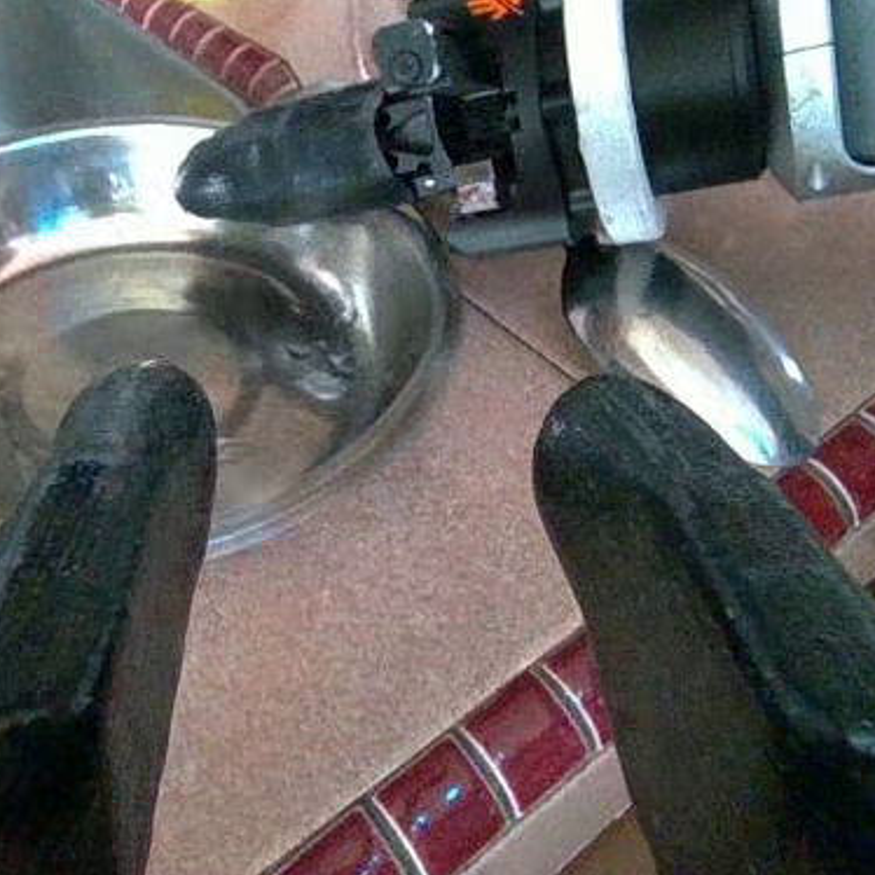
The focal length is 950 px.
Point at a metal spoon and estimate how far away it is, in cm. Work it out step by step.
Position in the image: (656, 319)
Endpoints: (568, 263), (818, 423)
Span in the image = √((818 − 568)² + (423 − 263)²) = 297 px
True span ≈ 6.6 cm
Depth = focal length × true span ÷ span in the image = 950 × 6.6 ÷ 297 = 21.1 cm
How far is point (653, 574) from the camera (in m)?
0.077
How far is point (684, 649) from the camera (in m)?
0.071
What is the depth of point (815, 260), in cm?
25.0
